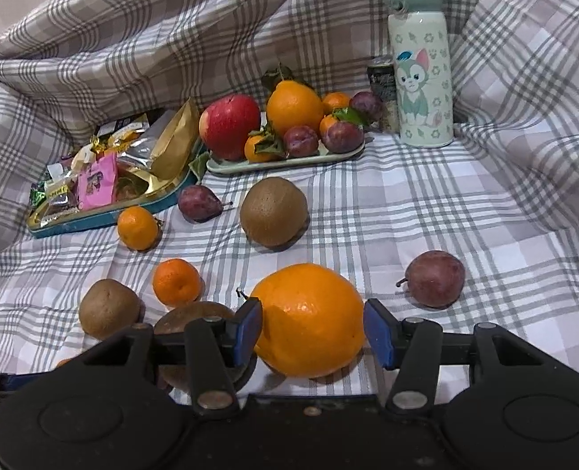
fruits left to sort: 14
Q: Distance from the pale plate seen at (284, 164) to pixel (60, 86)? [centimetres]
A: 39.0
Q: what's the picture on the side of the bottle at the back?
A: a cartoon cat-like animal
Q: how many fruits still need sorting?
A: 14 fruits
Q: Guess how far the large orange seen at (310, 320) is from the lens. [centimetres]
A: 16.7
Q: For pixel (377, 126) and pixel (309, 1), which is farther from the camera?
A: pixel (377, 126)
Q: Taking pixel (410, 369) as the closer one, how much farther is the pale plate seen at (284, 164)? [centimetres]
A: 28.7
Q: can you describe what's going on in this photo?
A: a black gripper is reaching toward a big orange fruit on a plaid cloth, with more orange, brown and purple fruits scattered around it. further back there's a plate piled with fruit, a tray of wrapped snacks, and a pale green bottle next to a dark can.
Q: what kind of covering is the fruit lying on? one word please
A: cloth
